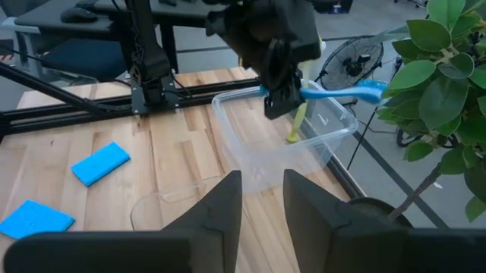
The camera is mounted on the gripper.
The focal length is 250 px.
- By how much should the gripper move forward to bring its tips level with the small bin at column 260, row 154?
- 28 cm.
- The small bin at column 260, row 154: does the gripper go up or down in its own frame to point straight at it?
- Down.
